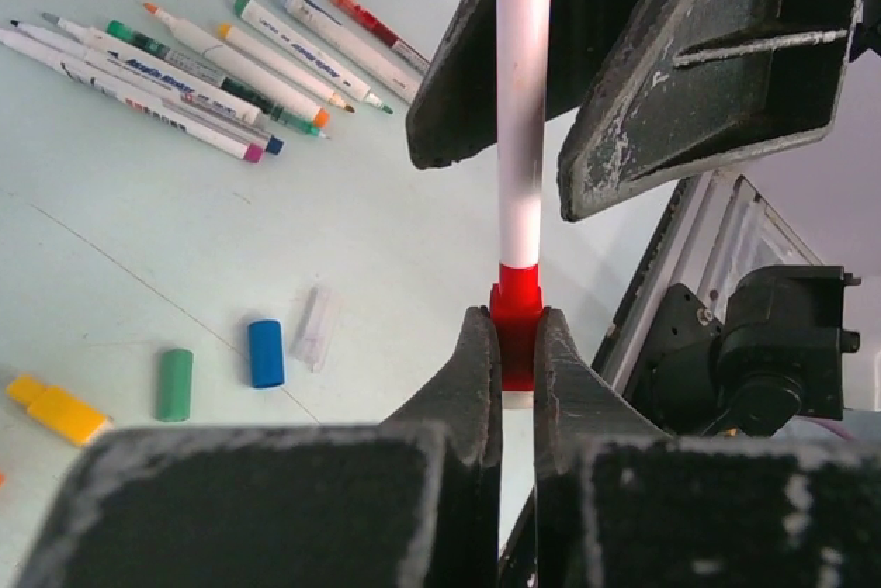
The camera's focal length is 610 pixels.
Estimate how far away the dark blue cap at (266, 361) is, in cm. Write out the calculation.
Real span ≈ 3.3 cm
Endpoints: (264, 320), (268, 387)
Apparent span = √((268 - 264)² + (387 - 320)²) = 67 px
Distance = focal length · real span / apparent span = 610 · 3.3 / 67 = 30.0 cm
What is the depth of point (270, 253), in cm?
32.2
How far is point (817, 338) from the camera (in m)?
0.320
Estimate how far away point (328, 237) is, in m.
0.346
